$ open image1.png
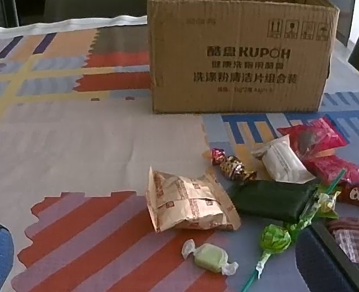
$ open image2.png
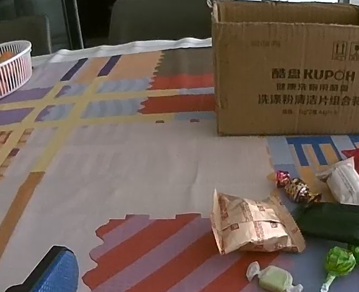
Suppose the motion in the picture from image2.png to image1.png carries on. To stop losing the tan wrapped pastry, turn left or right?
Left
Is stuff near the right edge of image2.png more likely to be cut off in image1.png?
No
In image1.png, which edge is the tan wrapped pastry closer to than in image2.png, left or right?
Left
